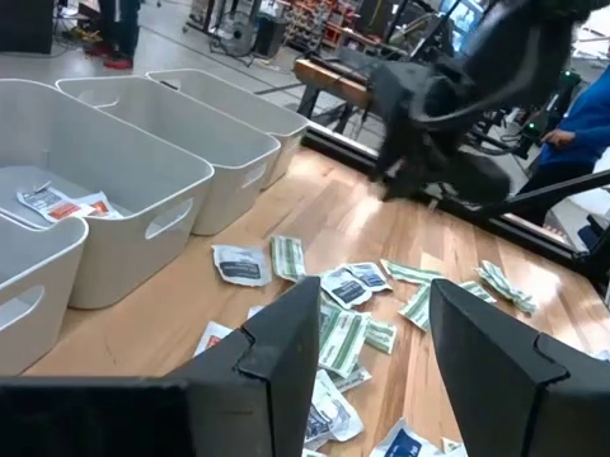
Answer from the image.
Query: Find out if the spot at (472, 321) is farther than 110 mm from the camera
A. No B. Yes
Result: A
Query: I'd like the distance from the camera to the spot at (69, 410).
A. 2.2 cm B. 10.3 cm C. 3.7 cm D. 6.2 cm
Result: C
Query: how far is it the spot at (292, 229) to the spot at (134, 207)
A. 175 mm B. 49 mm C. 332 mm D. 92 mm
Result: A
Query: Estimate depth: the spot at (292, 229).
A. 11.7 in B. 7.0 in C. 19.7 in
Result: C
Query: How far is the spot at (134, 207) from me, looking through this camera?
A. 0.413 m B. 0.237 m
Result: A
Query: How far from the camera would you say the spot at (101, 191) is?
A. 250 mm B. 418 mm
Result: B
